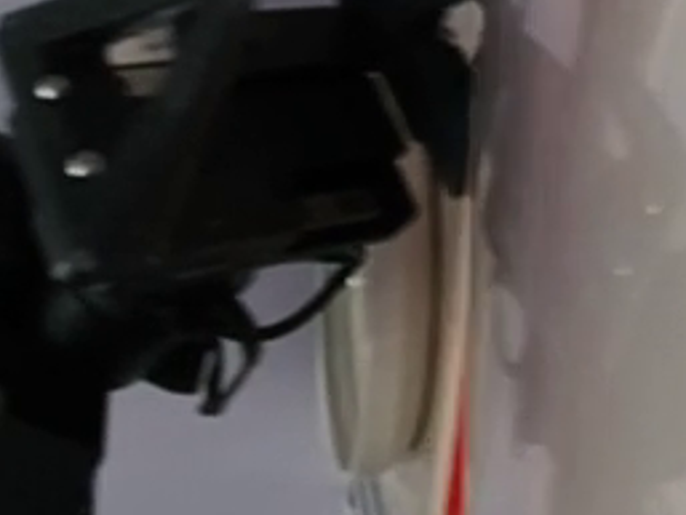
(1) How far away does the surface at (193,142) sit from the point where this was shot? I need it in centimetres.
Solution: 29.2 cm.
(2) Is the surface at (420,65) less than 20 cm out from the lens? Write 1 for yes and 0 for no.
Solution: 0
(3) So how far away from us is the surface at (185,422) in this picture? I need it in centimetres.
Solution: 71.6 cm.
